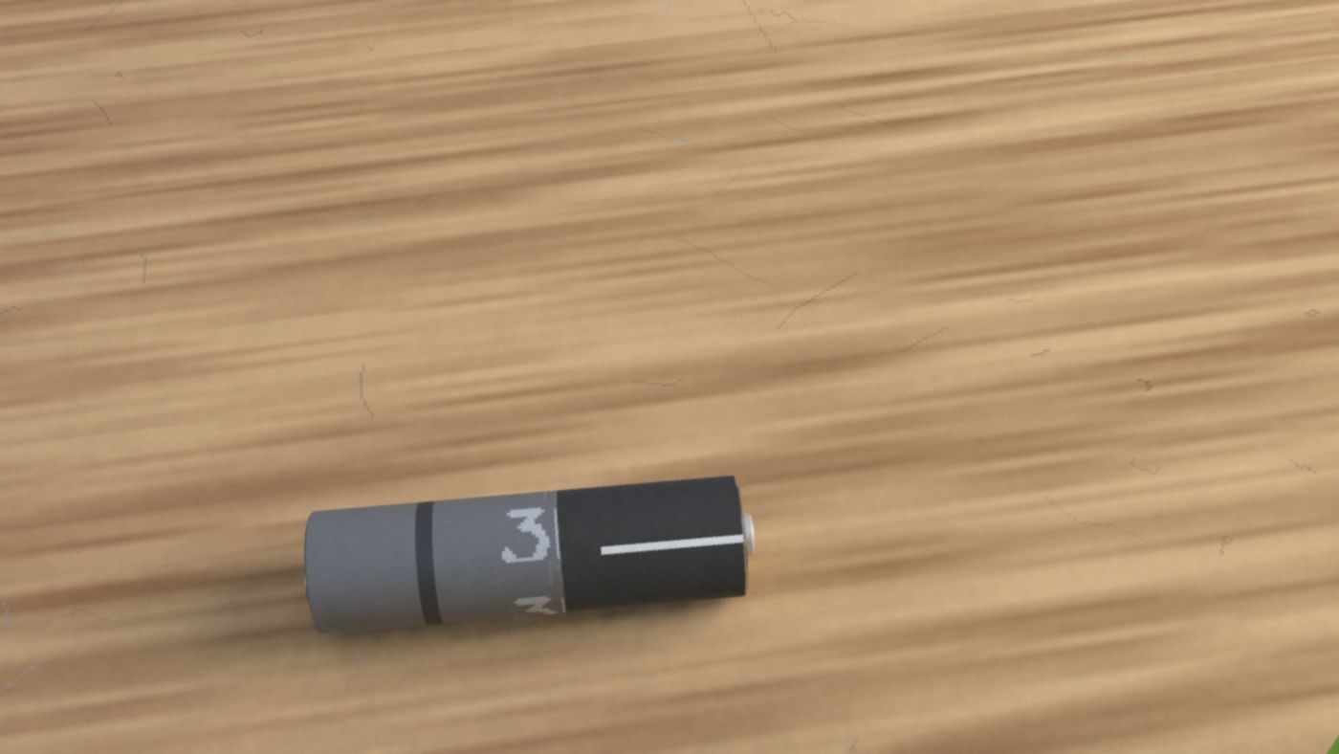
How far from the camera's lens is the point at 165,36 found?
10.31 inches

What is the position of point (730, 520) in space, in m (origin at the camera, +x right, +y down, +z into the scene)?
(0.007, 0.016, 0.182)

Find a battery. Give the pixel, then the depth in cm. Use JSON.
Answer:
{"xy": [526, 554], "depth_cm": 18.0}

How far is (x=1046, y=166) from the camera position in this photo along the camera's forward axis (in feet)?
0.78

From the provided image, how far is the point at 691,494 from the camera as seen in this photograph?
7.24 inches

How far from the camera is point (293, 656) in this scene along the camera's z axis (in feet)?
0.61

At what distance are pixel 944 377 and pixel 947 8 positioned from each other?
0.260 ft

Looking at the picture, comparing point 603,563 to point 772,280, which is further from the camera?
point 772,280

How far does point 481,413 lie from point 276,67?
0.266 feet

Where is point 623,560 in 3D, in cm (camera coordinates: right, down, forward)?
(-0.5, 2.1, 18.1)

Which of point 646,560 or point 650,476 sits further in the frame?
point 650,476

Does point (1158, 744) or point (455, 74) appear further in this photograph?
point (455, 74)

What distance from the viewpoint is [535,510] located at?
18.3cm

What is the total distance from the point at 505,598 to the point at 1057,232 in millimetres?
100

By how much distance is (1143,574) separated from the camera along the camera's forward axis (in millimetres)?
192

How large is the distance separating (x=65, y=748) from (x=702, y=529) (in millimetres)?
76

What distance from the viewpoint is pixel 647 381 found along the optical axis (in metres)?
0.21

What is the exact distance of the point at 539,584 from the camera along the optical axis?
0.593ft
